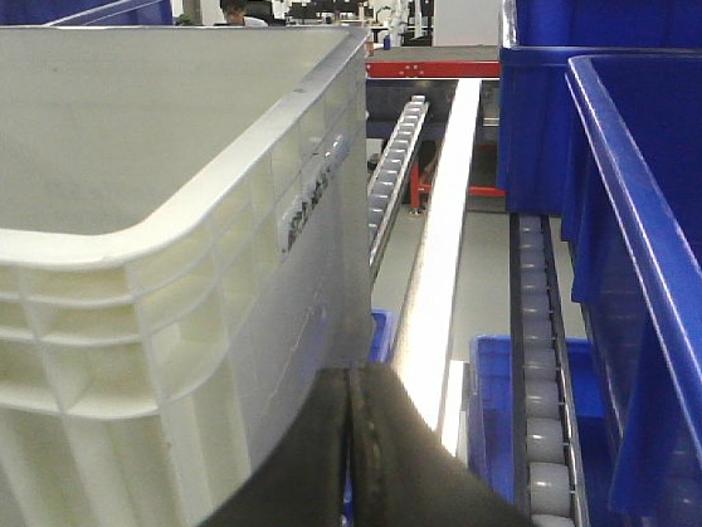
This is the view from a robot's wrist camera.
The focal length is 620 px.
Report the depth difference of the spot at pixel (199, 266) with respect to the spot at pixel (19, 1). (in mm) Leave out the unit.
-900

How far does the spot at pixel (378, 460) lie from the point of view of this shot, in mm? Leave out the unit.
86

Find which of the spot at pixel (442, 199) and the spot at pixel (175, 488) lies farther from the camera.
spot at pixel (442, 199)

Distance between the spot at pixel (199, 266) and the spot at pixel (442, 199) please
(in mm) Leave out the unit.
502

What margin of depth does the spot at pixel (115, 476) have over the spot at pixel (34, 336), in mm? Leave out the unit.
27

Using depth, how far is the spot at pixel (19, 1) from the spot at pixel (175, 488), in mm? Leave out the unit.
1154

